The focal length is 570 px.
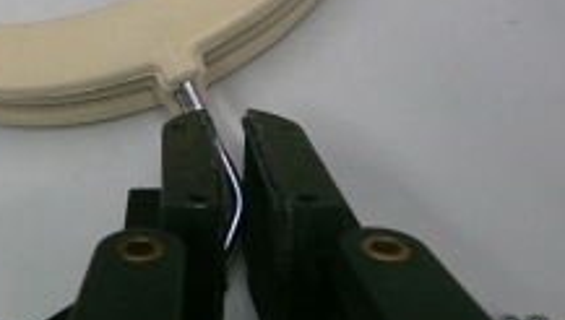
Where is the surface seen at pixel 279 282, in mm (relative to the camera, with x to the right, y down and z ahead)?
(-1, 16, 76)

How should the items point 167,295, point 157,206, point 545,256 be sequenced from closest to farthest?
point 167,295
point 157,206
point 545,256

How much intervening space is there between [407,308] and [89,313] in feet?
0.107

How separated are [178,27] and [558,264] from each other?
78 mm

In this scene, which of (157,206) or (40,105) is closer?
(157,206)

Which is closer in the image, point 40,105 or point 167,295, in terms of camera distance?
point 167,295

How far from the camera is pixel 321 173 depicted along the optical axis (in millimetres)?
80

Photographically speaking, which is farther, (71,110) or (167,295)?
(71,110)

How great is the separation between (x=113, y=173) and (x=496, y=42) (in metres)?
0.085

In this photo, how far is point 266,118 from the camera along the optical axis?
92 millimetres

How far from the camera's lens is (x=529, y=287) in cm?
10.7

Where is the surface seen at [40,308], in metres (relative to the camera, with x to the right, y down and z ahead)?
(-0.044, 0.028, 0.100)

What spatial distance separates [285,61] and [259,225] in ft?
0.174

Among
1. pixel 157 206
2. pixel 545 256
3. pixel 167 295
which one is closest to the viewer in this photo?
pixel 167 295

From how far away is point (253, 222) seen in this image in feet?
0.284

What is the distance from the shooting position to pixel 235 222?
9.1cm

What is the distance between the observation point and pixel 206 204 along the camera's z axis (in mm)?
72

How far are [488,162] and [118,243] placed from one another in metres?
0.077

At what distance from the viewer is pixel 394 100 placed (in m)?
0.122

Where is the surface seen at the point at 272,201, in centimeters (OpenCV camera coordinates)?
(-0.2, 0.6, 7.7)

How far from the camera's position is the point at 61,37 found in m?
0.097

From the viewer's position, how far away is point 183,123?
0.296 ft
